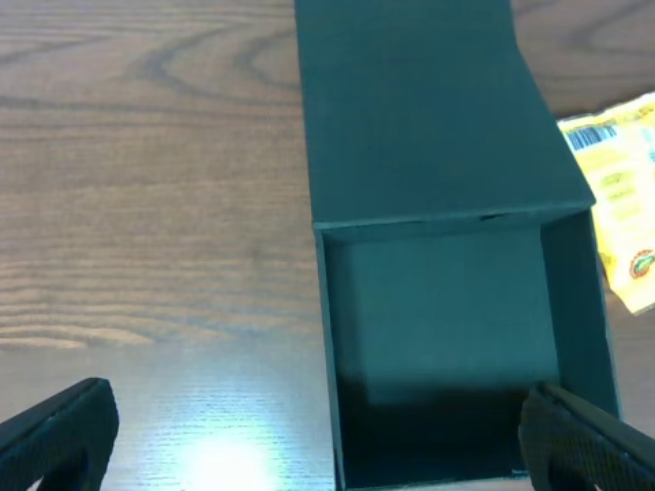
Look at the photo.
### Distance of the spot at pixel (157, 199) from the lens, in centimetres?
39.8 centimetres

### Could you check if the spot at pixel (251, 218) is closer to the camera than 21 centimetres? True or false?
false

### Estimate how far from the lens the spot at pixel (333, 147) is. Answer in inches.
14.1 inches

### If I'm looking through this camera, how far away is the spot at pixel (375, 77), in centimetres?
40.2 centimetres

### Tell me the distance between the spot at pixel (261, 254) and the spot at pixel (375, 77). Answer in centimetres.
19.0 centimetres

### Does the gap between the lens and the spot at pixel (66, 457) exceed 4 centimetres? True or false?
true

